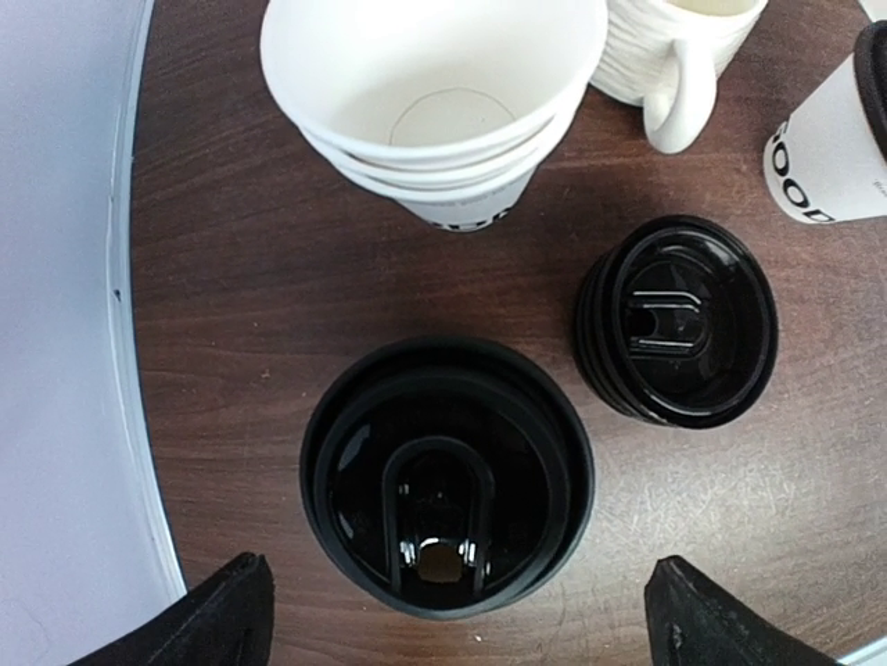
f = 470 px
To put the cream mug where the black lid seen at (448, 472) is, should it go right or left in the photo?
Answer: left
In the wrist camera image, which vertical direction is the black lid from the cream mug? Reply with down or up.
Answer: down
